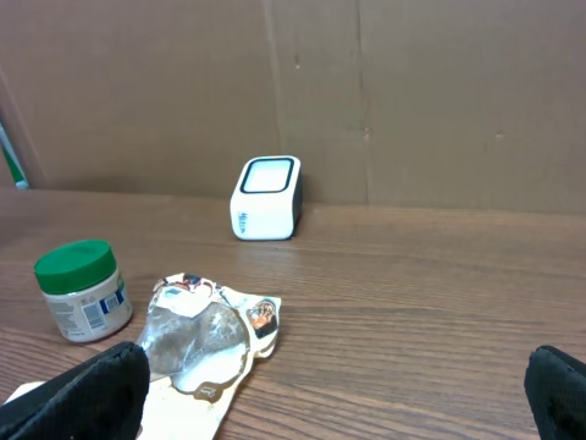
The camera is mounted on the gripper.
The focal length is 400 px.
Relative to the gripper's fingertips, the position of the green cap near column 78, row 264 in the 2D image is higher.
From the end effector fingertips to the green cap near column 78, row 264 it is 37.0 cm.
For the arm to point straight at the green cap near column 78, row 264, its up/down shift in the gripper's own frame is 12.2 cm down.
